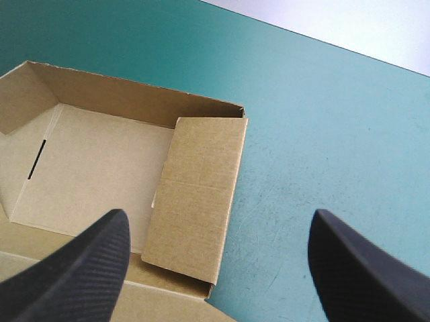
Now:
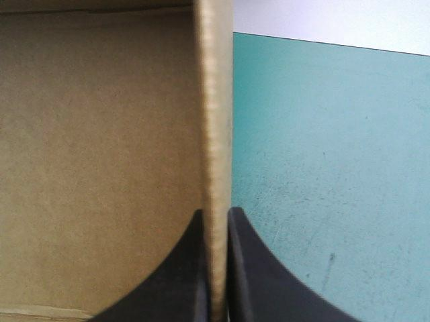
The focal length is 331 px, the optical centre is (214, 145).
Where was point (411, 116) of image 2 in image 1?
[409, 133]
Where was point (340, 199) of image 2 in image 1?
[340, 206]
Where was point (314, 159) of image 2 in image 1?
[317, 164]
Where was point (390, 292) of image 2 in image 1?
hidden
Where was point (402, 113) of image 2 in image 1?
[401, 129]
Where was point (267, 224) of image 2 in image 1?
[268, 223]
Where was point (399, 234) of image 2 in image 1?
[389, 244]
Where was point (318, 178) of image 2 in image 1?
[320, 182]
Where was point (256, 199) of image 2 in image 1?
[259, 197]
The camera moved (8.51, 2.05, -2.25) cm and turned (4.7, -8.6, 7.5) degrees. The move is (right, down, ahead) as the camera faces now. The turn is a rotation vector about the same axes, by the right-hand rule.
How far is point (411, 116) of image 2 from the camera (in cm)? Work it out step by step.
In image 1: (409, 133)
Lens distortion: small
Corrected for the turn = (409, 133) rotated by (-4.7, 8.6, -7.5) degrees = (480, 129)
Parallax in x = 480 − 411 = 69 px
Pixels from centre = 480 − 214 = 266 px
Depth = (focal length × move right − pixels from centre × move ahead) / parallax = (331 × 8.51 − 266 × (-2.25)) / 69 = (2816.81 − (-598.5)) / 69 = 3415.31 / 69 = 49.5 cm
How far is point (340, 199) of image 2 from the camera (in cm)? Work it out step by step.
In image 1: (340, 206)
Lens distortion: small
Corrected for the turn = (340, 206) rotated by (-4.7, 8.6, -7.5) degrees = (413, 218)
Parallax in x = 413 − 340 = 73 px
Pixels from centre = 413 − 214 = 199 px
Depth = (focal length × move right − pixels from centre × move ahead) / parallax = (331 × 8.51 − 199 × (-2.25)) / 73 = (2816.81 − (-447.75)) / 73 = 3264.56 / 73 = 44.7 cm
